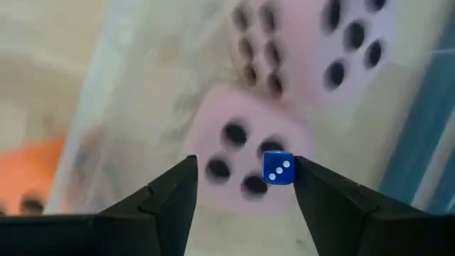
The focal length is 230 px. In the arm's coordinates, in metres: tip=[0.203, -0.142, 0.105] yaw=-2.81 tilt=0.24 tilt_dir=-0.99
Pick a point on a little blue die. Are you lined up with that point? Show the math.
Little blue die: at (278, 169)
Spot straight below the gripper: (245, 131)
Error right in the image ≈ 0.014 m
Error up in the image ≈ 0.000 m
Image right, in the arm's axes = (cos(yaw), sin(yaw)) = (cos(-2.81), sin(-2.81)) = (-0.946, -0.326)
Image up, in the arm's axes = (-sin(yaw), cos(yaw)) = (0.326, -0.946)
Move = error right * image right + error up * image up = 0.014 * (-0.946, -0.326) + 0.000 * (0.326, -0.946) = (-0.013, -0.005) m
Goal = tip + move = (0.203, -0.142) + (-0.013, -0.005) = (0.190, -0.147) m
Length of the move = sqrt((-0.013)^2 + (-0.005)^2) = 0.014 m
Lined up (within 0.02 m)? 0.014 < 0.02, so yes
